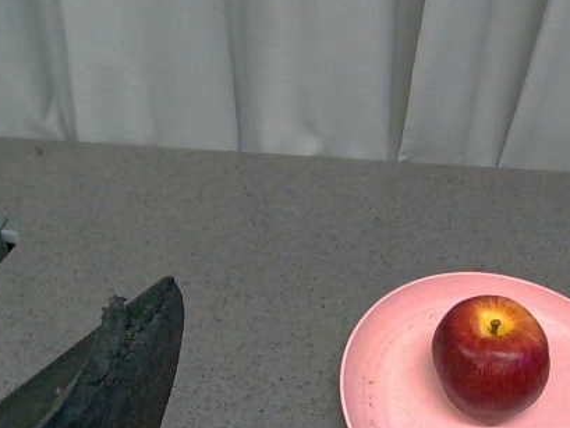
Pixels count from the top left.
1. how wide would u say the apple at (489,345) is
About 7.5 cm
